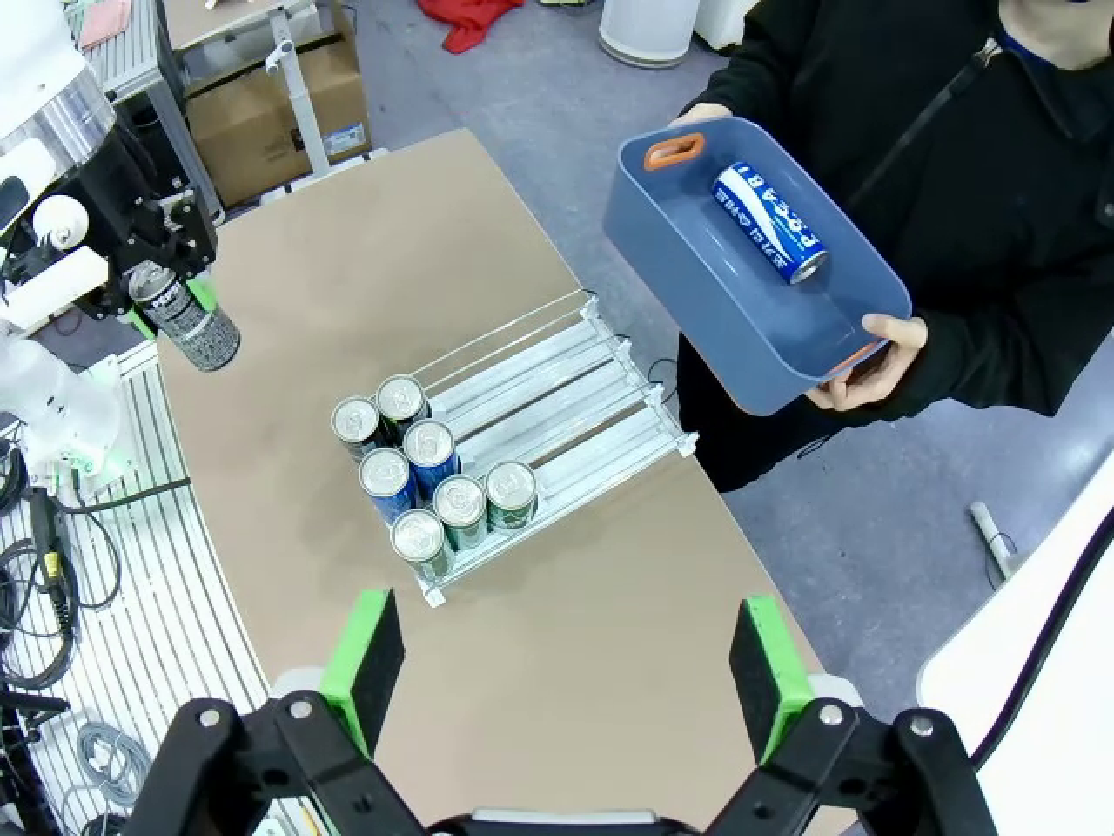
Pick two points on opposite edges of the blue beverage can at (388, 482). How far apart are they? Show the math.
Physical span ~ 4.9 cm
Opposite edges: (370, 495), (410, 467)
Apparent span = sqrt((410 - 370)**2 + (495 - 467)**2) = 49 px
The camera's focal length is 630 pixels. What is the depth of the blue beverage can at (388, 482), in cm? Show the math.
Depth = focal length * physical span / apparent span = 630 * 4.9 / 49 = 63.0 cm
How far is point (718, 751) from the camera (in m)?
0.656
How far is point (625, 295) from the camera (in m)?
1.933
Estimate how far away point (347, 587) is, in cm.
69.6
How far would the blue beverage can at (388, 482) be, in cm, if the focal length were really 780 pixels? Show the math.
Depth = focal length * physical span / apparent span = 780 * 4.9 / 49 = 78.0 cm
